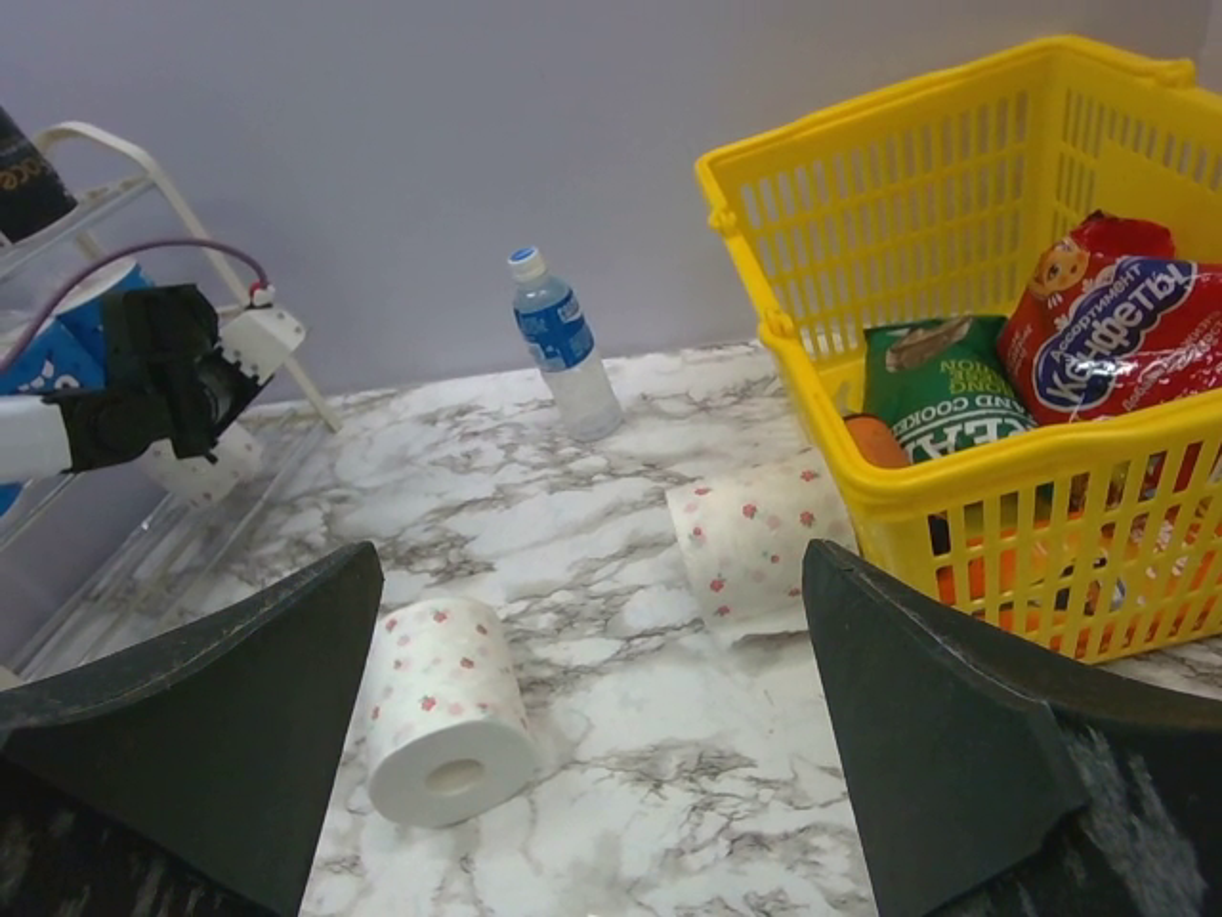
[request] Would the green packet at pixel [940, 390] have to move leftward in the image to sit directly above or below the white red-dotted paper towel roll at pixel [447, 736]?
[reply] yes
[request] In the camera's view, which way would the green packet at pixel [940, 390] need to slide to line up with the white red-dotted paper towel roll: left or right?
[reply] left
